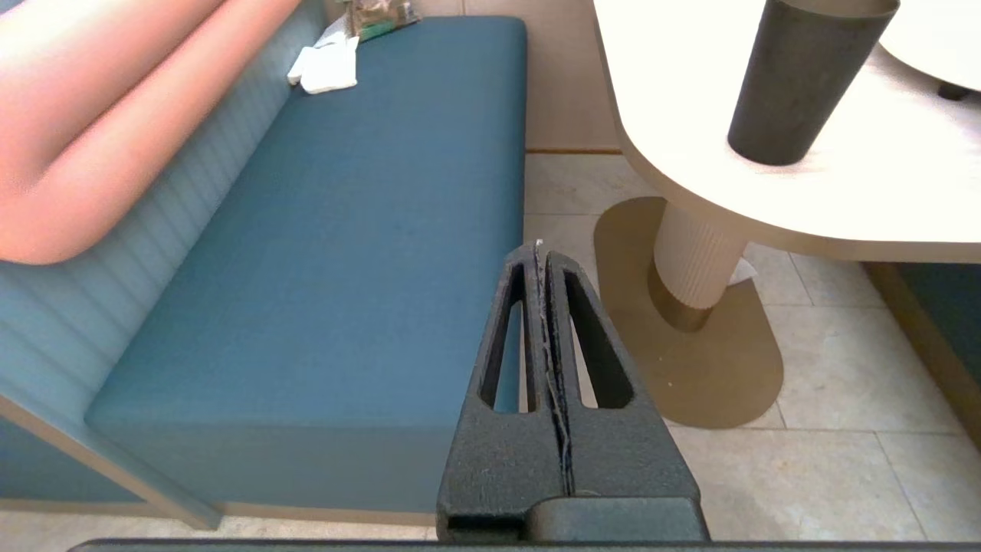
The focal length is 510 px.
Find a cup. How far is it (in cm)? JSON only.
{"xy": [818, 35], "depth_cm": 31.6}
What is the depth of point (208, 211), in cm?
83.1
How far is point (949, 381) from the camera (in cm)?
112.9
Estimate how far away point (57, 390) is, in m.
0.570
